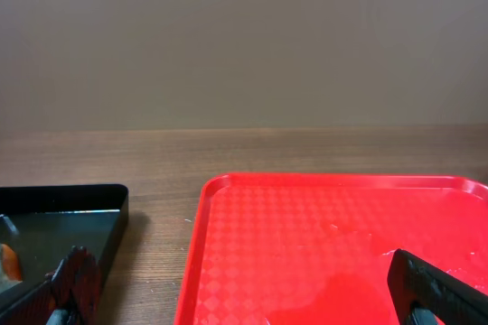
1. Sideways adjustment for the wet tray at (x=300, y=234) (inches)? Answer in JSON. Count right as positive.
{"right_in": 2.6}
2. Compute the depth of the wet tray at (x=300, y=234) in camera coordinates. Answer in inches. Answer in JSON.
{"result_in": 13.6}
